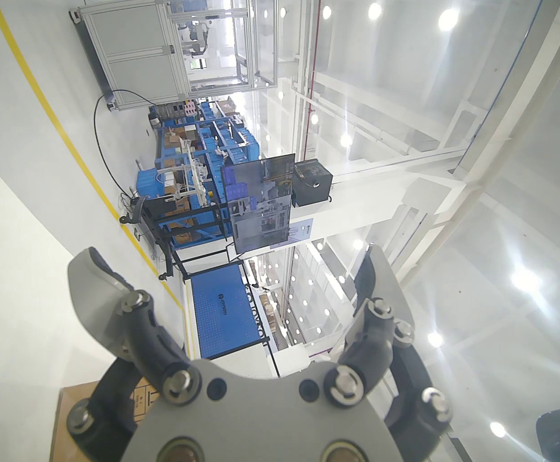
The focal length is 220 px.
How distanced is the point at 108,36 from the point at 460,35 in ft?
17.469

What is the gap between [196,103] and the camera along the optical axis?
17.380ft

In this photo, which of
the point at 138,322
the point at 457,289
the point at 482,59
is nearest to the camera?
the point at 138,322

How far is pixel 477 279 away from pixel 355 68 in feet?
16.937

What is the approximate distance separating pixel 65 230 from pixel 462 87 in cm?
599.8

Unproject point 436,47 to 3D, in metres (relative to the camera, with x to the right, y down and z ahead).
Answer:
(2.788, -3.254, 3.773)

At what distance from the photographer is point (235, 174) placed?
218.1 cm

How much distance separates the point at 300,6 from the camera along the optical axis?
4.372 metres

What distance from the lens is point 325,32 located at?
477.9cm

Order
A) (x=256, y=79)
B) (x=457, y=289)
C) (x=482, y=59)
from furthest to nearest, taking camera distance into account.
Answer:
(x=457, y=289), (x=482, y=59), (x=256, y=79)

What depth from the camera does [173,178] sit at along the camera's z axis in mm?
3055

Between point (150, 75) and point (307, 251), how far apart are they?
206.10 inches

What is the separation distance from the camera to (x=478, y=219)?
4462 millimetres

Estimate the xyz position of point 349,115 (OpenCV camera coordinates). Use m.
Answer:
(1.614, -2.660, 5.097)

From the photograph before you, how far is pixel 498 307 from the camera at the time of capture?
4.143 m

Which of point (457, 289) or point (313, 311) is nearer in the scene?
point (457, 289)

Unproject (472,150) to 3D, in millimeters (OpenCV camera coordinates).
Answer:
(3668, -1529, 4172)

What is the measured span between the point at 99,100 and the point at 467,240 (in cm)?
658.8

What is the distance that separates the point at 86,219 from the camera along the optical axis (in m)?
1.397

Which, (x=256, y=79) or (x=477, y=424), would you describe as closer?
(x=256, y=79)

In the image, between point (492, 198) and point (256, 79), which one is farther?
point (492, 198)

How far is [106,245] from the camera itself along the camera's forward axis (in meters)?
1.560

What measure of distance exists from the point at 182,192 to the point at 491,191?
5.601 meters
